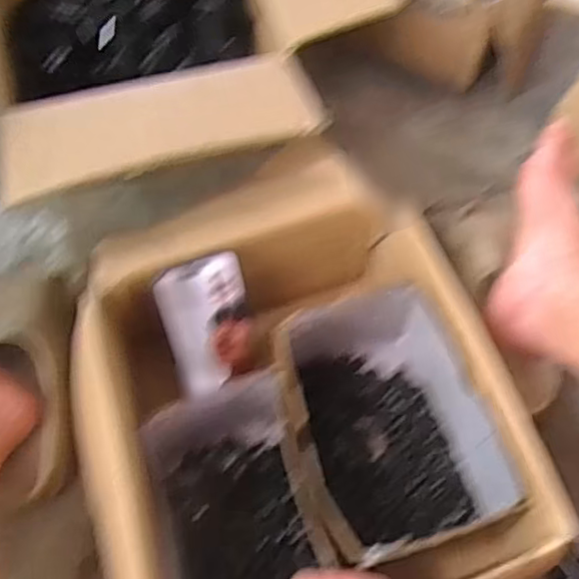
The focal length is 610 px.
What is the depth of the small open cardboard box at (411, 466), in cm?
53.6
